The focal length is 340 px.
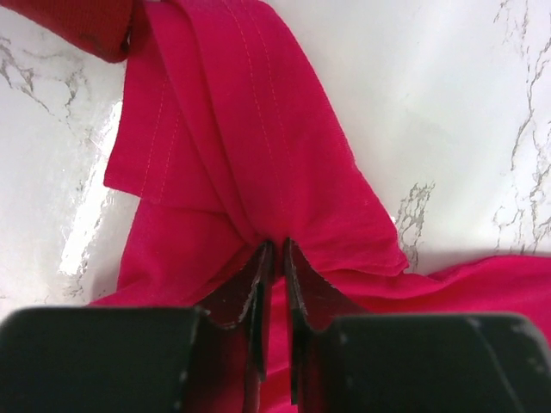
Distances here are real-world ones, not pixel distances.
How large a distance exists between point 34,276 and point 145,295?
4.8 cm

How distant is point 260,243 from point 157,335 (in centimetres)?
11.0

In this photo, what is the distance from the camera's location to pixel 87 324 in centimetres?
3.4

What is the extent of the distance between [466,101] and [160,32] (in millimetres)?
133

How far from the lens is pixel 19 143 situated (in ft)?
0.402

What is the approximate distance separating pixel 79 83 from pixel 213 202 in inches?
2.55

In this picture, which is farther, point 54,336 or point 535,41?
point 535,41

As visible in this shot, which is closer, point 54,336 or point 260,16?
point 54,336

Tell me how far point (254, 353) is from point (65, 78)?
0.114m

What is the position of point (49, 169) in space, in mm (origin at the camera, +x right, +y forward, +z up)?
(-88, 128, 15)

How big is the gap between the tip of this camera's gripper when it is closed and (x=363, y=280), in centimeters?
4.9

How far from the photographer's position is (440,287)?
0.576 ft

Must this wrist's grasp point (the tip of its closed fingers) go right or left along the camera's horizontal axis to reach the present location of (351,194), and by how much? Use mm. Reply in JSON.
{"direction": "right", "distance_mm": 32}

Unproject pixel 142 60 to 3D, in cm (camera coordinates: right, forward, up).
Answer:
(-4.9, 12.0, 5.3)

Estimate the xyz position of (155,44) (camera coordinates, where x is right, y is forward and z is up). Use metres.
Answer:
(-0.044, 0.117, 0.057)

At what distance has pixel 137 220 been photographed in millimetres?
138

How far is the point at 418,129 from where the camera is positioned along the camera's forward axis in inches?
6.06

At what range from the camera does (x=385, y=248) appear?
157 mm

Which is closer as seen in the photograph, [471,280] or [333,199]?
[333,199]

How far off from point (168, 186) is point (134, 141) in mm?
21

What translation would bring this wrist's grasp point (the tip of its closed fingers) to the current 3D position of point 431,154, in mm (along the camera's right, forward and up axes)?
(73, 10, 44)

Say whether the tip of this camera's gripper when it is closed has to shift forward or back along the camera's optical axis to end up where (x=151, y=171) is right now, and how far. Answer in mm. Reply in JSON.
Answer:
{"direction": "back", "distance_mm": 18}

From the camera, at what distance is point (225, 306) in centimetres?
7.9

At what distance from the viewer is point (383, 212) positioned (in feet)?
0.499

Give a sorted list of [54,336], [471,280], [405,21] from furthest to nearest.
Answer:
[471,280] > [405,21] > [54,336]

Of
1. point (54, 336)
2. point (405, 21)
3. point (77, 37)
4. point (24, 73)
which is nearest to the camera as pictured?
point (54, 336)

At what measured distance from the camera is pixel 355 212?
14.7 centimetres
